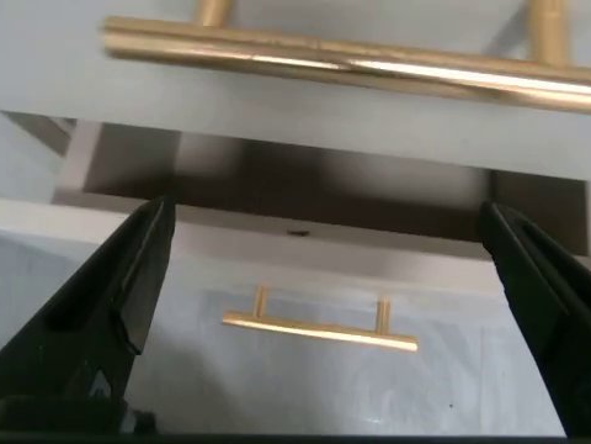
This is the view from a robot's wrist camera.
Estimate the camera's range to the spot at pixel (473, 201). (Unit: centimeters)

39.6

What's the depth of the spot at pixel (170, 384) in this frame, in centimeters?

66.1

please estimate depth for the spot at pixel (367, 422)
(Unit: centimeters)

64.1

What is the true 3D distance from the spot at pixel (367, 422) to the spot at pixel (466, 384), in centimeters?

17.1

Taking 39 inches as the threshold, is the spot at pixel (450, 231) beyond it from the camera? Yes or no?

no

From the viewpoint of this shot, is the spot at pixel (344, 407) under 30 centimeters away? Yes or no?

no

